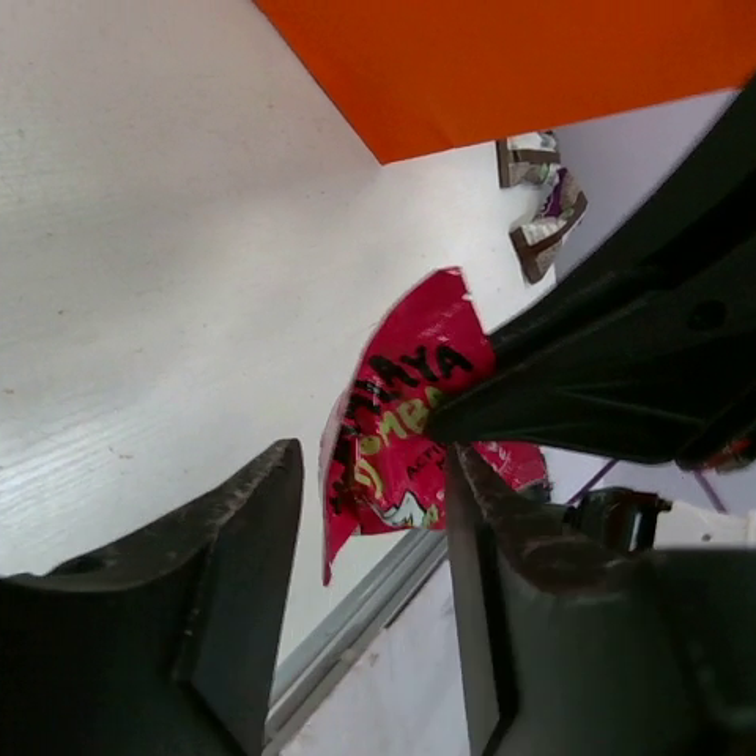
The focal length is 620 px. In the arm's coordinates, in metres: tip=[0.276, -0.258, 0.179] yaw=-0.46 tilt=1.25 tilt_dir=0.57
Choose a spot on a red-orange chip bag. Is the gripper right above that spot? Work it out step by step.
Red-orange chip bag: at (427, 353)
Spot straight below the gripper: (33, 442)
Error right in the picture ≈ 0.022 m
Error up in the picture ≈ 0.027 m
Picture right, in the arm's axes = (cos(yaw), sin(yaw)) = (cos(-0.46), sin(-0.46)) = (0.896, -0.444)
Picture up, in the arm's axes = (-sin(yaw), cos(yaw)) = (0.444, 0.896)
Move = error right × picture right + error up × picture up = 0.022 × (0.896, -0.444) + 0.027 × (0.444, 0.896) = (0.032, 0.014) m
Target = tip + move = (0.276, -0.258) + (0.032, 0.014) = (0.308, -0.244) m
Length of the move = √(0.032² + 0.014²) = 0.035 m
Lined up (within 0.02 m)? 0.035 ≥ 0.02, so no
